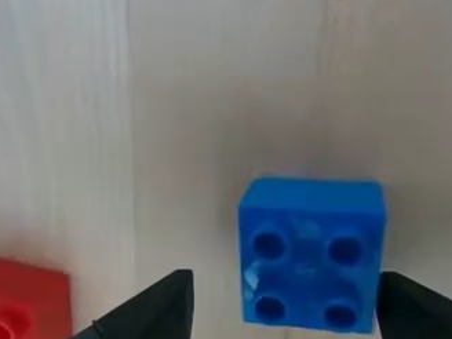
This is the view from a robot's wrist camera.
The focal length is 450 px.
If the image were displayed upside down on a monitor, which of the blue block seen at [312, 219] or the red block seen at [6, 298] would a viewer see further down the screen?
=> the blue block
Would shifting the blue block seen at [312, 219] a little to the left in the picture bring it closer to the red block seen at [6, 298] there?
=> yes
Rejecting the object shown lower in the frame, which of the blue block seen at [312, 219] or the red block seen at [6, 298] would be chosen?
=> the blue block
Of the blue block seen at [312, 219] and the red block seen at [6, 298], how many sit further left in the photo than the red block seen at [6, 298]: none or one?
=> none
